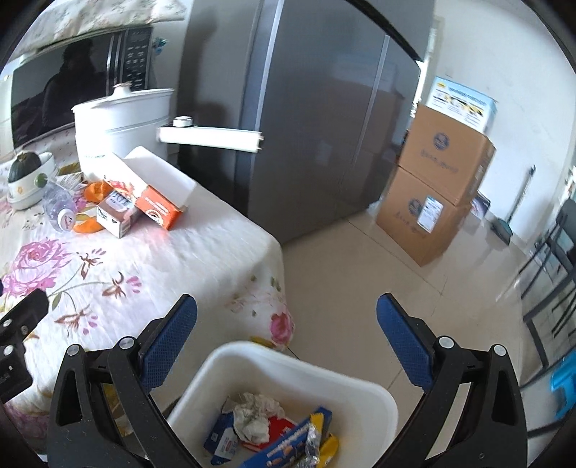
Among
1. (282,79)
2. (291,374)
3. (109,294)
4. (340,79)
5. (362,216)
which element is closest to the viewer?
(109,294)

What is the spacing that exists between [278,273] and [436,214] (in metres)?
0.734

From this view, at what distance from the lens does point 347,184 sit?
777 mm

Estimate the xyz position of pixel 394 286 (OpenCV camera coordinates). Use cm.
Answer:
(37.5, 17.9, 70.4)

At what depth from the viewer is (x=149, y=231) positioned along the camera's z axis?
26.2cm

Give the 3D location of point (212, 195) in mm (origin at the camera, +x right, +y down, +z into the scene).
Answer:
(-131, -69, 364)

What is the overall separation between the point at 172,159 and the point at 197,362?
76.7cm

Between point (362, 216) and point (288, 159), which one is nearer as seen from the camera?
point (288, 159)

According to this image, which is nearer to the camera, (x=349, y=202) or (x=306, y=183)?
(x=306, y=183)

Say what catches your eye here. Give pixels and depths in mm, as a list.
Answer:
- white bin [288,382]: 240 mm

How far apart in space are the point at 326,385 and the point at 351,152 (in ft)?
2.177

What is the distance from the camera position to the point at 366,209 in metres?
1.088

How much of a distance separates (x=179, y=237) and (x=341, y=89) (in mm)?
513

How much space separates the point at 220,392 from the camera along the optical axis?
9.56 inches

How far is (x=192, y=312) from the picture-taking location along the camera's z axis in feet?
0.322

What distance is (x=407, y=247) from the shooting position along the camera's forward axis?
34.23 inches

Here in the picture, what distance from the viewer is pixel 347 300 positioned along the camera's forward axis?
626 mm

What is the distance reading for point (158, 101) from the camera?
12.11 inches
